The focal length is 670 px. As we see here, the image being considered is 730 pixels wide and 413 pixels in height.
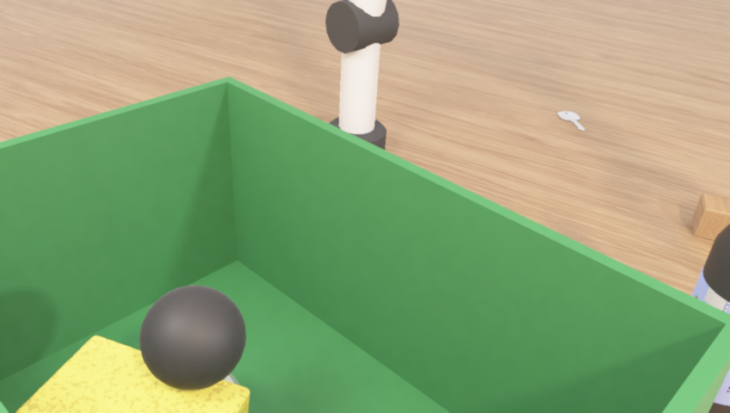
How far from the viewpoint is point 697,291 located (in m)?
0.426

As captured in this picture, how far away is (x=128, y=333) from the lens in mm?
506

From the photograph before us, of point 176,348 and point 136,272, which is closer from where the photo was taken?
point 176,348

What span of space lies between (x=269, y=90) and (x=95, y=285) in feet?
1.601

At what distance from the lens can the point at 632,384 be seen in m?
0.346

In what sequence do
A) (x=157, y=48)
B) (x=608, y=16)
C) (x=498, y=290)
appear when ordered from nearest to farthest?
1. (x=498, y=290)
2. (x=157, y=48)
3. (x=608, y=16)

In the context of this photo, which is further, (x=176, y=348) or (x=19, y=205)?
(x=19, y=205)

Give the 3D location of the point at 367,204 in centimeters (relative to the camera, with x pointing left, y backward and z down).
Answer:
(-0.1, -44.0, -0.1)

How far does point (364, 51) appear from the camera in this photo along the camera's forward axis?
27.30 inches

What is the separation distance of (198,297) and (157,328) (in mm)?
25

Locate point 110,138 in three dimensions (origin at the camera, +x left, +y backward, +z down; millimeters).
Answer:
(170, -448, -45)

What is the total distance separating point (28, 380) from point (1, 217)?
0.124 meters

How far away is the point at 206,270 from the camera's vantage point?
56.7cm

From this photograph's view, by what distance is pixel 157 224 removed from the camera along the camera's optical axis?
19.98 inches

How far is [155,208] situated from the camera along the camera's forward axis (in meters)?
0.500

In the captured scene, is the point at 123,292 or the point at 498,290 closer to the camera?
the point at 498,290

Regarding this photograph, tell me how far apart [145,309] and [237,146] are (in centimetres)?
14.8

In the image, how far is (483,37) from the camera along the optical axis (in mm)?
1173

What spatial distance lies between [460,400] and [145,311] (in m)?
0.255

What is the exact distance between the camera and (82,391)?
0.360 metres

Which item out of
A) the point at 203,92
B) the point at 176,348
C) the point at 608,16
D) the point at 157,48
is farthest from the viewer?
the point at 608,16

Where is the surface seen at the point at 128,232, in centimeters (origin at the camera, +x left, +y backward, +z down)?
(17.3, -49.0, 1.9)

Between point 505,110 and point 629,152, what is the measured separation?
172mm
